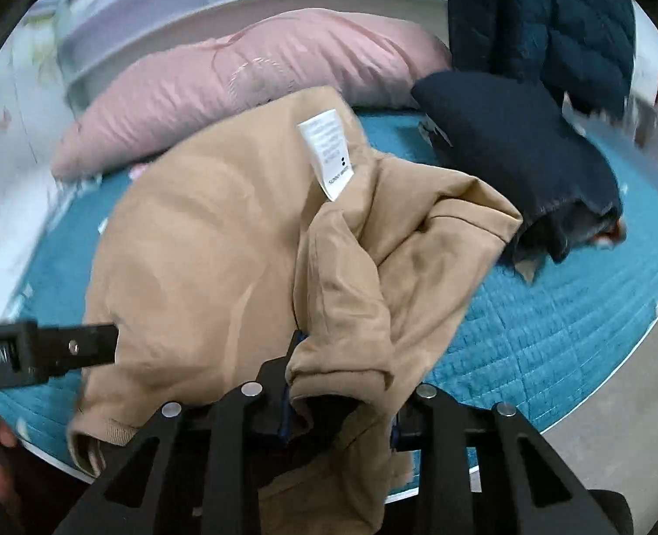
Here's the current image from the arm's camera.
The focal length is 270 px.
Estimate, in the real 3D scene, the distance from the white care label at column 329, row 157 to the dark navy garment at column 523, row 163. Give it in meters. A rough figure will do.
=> ~0.19 m
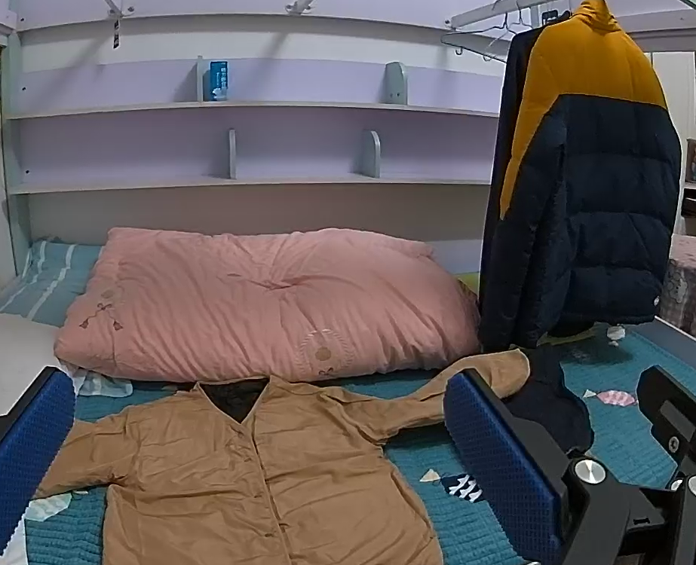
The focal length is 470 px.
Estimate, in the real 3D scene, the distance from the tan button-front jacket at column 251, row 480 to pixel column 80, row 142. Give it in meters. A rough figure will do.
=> ~1.19 m
